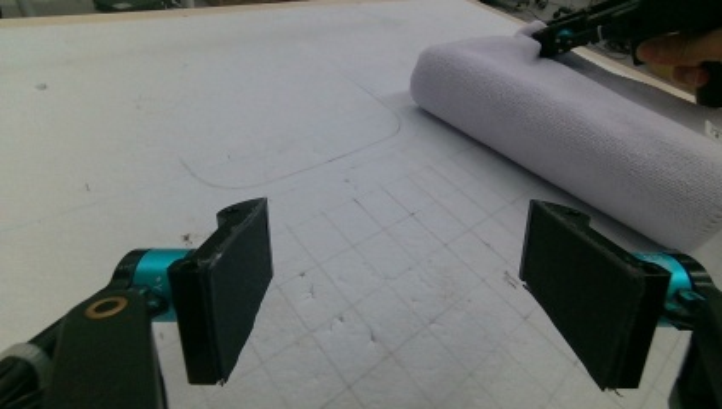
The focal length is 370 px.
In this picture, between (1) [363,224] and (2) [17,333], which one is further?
(1) [363,224]

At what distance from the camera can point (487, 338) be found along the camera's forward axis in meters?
0.15

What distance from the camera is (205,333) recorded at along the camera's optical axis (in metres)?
0.07

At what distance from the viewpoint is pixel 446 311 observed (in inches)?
6.11

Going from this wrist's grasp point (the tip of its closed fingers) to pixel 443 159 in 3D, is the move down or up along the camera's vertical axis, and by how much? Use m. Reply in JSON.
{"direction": "up", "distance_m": 0.036}

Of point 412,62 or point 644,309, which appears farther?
point 412,62

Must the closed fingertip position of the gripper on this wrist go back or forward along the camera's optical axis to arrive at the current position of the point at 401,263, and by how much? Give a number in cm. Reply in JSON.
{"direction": "forward", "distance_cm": 5.6}

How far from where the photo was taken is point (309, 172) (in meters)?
0.20

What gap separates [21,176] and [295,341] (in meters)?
0.15

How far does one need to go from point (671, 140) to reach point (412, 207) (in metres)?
0.13

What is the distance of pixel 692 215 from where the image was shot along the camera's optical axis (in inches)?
6.83

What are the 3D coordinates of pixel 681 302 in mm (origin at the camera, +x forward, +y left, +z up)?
(68, -60, -18)

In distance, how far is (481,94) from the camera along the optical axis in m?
0.23

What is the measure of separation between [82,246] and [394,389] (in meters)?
0.13

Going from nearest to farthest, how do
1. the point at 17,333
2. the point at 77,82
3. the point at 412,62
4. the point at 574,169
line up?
the point at 17,333 < the point at 574,169 < the point at 77,82 < the point at 412,62

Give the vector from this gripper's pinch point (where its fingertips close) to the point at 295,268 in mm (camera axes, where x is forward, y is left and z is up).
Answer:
(44, 38, -20)

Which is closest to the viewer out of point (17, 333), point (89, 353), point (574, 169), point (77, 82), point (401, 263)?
point (89, 353)

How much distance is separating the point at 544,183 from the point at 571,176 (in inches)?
1.03

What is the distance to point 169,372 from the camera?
0.12 meters

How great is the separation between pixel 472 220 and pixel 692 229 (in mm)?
102

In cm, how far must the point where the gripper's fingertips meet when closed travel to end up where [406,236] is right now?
7.0

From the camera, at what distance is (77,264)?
14.2cm

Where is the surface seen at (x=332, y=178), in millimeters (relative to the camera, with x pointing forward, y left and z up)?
(204, 16, 15)

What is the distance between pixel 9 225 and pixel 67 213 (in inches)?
0.75

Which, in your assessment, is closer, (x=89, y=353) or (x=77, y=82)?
(x=89, y=353)

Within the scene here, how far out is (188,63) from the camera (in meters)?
0.27

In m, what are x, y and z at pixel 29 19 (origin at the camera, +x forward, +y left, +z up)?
(0.276, 0.249, 0.139)
